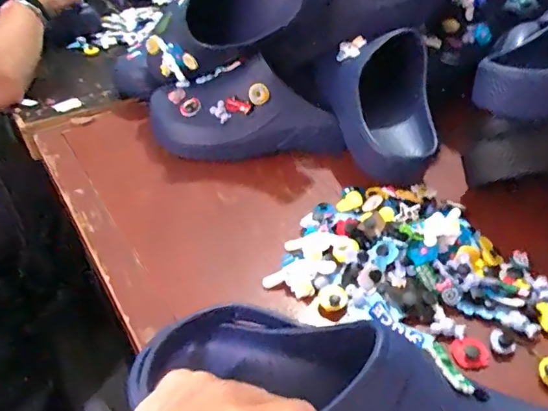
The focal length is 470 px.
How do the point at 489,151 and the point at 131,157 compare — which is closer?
the point at 489,151

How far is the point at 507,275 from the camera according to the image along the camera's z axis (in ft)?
1.314

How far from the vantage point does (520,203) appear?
466 millimetres

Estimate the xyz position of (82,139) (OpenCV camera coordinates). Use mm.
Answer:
(-258, -89, 653)

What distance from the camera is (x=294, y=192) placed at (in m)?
0.516

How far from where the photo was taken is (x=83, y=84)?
79.6cm

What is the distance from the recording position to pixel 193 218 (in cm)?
51.8

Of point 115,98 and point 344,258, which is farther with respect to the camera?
point 115,98

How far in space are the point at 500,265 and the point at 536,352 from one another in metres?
0.087

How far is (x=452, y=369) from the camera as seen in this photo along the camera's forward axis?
252 millimetres

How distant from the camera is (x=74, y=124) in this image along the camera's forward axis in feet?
2.225

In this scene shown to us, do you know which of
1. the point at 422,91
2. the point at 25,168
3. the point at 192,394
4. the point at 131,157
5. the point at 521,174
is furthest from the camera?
the point at 25,168

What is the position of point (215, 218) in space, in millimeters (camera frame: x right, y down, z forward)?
(-62, 14, 507)

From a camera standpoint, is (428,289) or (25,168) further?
(25,168)

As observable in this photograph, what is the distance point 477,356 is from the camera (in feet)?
1.115

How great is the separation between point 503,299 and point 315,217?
186 mm

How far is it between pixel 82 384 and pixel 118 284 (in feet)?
0.882

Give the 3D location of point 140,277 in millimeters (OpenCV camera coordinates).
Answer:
(-135, 73, 490)

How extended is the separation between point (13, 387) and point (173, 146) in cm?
37.8

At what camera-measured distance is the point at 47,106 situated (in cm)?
70.7

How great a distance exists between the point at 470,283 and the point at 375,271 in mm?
80

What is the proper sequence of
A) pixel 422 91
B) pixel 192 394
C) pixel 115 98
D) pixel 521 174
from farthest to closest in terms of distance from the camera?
1. pixel 115 98
2. pixel 422 91
3. pixel 521 174
4. pixel 192 394

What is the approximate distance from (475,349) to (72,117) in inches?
23.71
